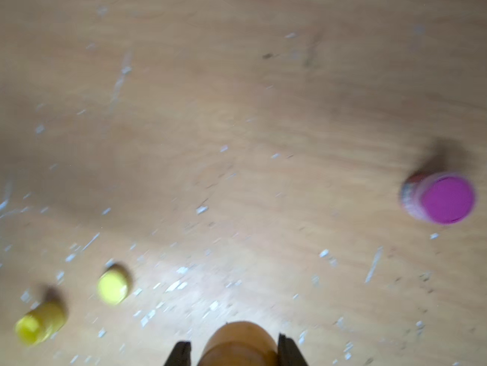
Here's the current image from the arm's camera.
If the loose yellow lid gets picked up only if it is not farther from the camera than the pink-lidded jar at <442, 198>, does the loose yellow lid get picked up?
no
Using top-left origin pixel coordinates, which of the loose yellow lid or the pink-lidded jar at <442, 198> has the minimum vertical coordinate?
the pink-lidded jar
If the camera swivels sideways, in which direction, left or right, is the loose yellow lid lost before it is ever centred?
right
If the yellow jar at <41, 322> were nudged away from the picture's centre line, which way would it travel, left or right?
left
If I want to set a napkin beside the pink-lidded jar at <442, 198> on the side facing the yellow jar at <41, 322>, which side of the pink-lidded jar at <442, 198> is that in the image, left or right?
left
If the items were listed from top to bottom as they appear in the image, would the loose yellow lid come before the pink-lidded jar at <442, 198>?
no
